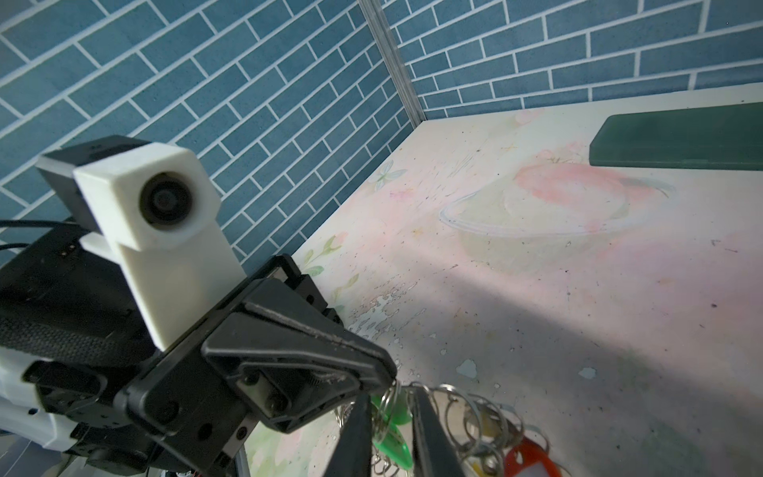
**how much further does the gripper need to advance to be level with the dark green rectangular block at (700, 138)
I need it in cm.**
24cm

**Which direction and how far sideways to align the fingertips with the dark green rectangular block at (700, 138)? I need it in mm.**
334mm right

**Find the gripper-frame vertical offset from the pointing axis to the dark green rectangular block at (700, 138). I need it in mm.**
59mm up

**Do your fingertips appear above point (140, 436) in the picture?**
yes

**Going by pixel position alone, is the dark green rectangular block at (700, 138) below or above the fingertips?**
above

